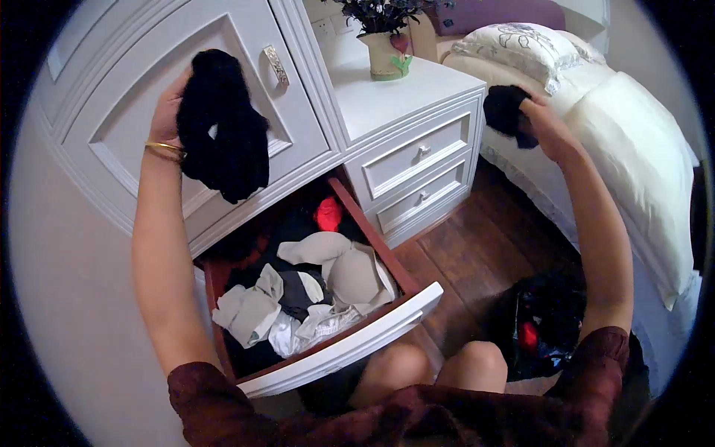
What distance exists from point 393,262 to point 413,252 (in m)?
0.482

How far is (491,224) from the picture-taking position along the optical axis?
2.827 feet

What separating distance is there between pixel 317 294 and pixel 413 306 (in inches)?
7.48

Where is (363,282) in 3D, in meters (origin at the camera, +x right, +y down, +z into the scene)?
(0.010, 0.120, 0.418)

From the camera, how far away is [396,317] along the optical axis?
30.1 cm

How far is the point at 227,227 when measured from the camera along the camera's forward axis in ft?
1.428

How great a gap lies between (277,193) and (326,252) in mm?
160

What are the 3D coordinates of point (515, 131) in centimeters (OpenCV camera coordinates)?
(26.2, -14.5, 29.6)

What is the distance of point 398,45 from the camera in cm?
51.8

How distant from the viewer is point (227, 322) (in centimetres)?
36.8

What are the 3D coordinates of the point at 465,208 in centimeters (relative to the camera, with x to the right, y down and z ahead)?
(48.8, -4.8, 96.2)

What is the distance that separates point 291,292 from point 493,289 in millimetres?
682

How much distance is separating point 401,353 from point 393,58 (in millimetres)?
737

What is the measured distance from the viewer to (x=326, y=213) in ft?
1.746

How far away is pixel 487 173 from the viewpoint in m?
1.069

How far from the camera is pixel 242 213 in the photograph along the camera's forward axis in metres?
0.439

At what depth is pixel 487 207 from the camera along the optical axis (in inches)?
36.67

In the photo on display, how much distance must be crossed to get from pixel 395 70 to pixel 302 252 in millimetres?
563
